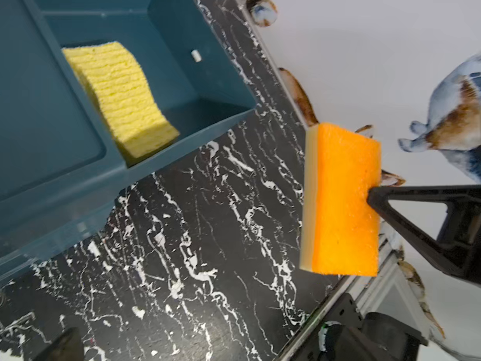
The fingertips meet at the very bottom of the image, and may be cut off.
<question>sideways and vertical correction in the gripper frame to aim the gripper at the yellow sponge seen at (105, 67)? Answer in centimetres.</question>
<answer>It's 9.9 centimetres left and 7.7 centimetres up in the gripper's frame.</answer>
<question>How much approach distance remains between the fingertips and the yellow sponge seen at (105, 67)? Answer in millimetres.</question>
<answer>Around 202 millimetres forward.</answer>
